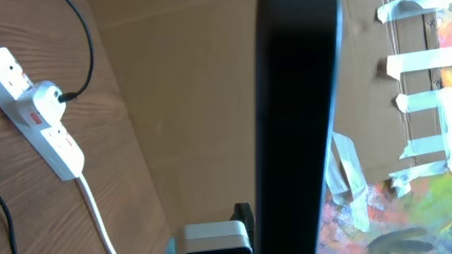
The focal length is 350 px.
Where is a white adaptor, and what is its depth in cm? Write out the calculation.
Location: (27, 100)
Endpoints: (16, 125), (59, 88)
Apparent size = √((59 - 16)² + (125 - 88)²) = 57 px
Actual size ≈ 7.2 cm
Depth = focal length × actual size / apparent size = 350 × 7.2 / 57 = 44.2 cm
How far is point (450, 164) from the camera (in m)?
1.028
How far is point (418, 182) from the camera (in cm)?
103.6
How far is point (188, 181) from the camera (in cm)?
97.2
